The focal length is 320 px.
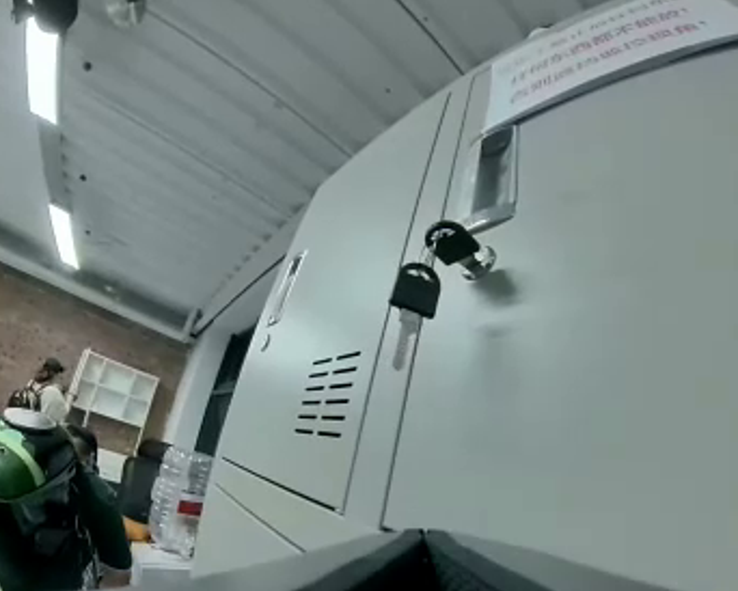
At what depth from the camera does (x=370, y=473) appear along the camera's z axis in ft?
0.501

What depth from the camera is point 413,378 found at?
0.541ft

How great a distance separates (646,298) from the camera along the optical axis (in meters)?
0.092

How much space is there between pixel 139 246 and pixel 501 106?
3.883 metres

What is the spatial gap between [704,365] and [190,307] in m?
4.991

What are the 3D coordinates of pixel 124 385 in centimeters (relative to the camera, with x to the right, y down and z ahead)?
(-326.2, 99.9, 377.4)

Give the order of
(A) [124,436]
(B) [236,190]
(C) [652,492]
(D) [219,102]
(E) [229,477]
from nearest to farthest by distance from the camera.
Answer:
(C) [652,492] → (E) [229,477] → (D) [219,102] → (B) [236,190] → (A) [124,436]

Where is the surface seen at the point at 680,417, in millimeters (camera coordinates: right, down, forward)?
(91, 31, 64)

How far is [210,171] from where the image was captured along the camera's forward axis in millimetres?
2152

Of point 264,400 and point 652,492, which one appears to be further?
point 264,400

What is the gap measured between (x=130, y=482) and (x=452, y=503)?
319.4cm

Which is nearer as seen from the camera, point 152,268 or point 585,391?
point 585,391

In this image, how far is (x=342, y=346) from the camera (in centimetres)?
24.1

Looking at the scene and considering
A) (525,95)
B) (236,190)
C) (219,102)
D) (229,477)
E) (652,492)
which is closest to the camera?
(652,492)

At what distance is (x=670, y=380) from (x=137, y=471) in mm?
3280

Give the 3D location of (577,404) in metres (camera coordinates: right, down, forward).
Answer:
(0.071, 0.035, 0.093)

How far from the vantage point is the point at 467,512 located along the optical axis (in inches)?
3.98

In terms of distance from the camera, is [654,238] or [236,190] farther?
[236,190]

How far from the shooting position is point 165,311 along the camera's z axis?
4370mm

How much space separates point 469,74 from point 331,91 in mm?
1411

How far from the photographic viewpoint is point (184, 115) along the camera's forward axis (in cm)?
178.7

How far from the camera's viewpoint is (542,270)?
13.7 cm

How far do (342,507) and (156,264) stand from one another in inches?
160.97
